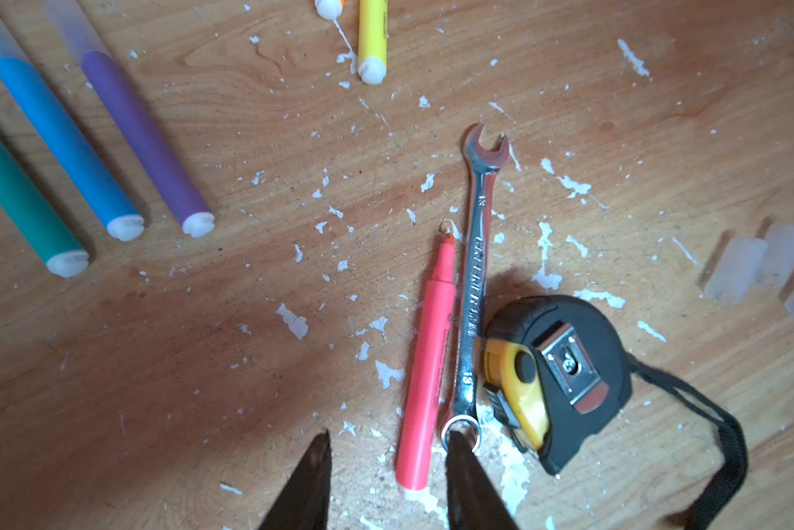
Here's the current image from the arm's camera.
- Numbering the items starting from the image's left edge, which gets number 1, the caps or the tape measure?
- the tape measure
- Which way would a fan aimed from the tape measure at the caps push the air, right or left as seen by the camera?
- right
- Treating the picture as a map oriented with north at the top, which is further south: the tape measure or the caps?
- the tape measure
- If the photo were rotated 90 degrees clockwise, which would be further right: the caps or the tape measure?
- the caps
